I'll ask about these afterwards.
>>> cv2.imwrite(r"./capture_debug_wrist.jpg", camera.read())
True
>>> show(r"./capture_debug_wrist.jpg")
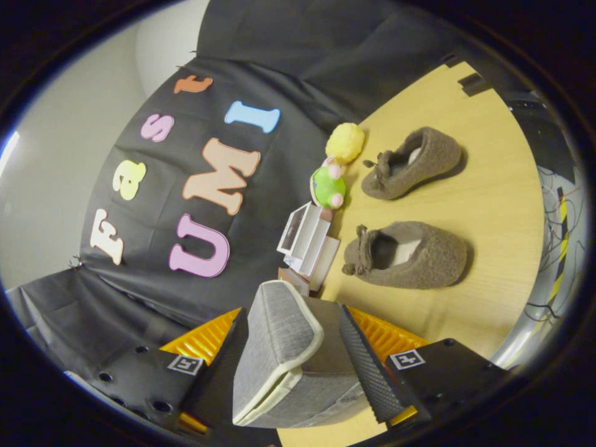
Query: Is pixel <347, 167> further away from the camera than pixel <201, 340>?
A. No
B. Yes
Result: B
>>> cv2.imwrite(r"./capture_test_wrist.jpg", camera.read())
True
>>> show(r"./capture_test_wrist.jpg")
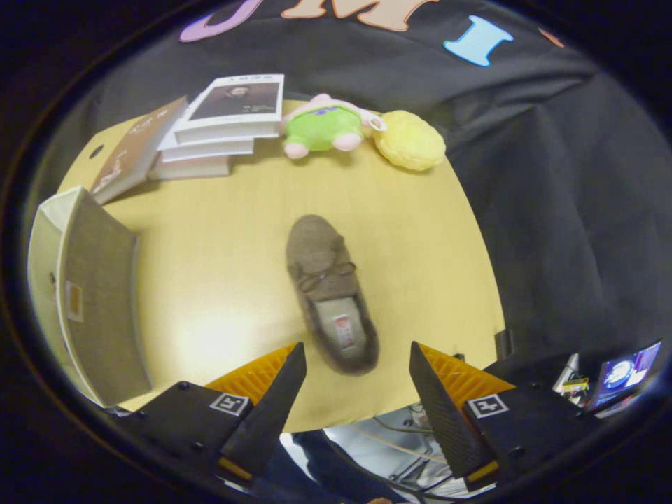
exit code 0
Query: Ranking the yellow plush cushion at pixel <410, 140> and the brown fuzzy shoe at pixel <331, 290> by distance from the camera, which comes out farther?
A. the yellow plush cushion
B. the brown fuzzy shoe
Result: A
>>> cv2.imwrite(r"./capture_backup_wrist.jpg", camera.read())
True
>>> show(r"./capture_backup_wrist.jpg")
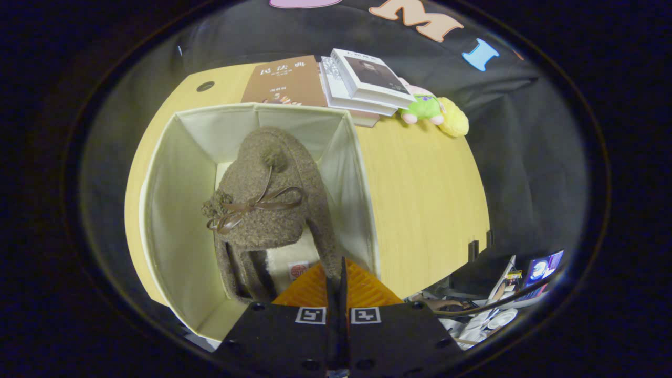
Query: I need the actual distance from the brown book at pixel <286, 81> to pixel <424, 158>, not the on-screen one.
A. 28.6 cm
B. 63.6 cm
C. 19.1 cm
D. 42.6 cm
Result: D
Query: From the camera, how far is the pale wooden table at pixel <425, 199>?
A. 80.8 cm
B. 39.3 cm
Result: B
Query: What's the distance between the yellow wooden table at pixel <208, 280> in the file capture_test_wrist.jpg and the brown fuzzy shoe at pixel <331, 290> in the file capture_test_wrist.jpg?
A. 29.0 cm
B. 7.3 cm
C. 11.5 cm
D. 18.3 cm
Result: D
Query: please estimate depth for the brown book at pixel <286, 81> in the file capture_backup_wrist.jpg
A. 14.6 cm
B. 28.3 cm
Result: B
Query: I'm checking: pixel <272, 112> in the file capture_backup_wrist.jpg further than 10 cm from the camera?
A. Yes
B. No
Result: A
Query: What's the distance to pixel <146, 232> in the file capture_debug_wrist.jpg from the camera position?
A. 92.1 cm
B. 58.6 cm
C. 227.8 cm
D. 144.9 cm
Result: A
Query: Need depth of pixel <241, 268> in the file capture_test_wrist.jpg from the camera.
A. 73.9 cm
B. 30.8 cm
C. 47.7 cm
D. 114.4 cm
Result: B
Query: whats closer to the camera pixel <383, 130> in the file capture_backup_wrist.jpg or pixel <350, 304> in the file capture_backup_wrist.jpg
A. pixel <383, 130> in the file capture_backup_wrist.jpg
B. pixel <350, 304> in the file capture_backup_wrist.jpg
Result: B
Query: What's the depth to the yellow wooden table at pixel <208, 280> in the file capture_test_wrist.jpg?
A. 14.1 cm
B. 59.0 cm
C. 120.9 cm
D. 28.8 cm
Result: D
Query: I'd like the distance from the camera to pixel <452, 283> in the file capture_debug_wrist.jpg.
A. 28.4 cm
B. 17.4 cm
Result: B
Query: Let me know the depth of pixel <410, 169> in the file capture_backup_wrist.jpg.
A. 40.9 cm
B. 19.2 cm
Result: A
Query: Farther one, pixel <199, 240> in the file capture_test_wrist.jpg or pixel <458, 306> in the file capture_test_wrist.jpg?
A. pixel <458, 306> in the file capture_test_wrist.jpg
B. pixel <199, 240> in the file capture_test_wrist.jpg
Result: A
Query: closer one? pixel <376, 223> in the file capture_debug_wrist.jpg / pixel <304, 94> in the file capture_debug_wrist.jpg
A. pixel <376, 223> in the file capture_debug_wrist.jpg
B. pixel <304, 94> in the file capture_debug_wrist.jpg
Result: A
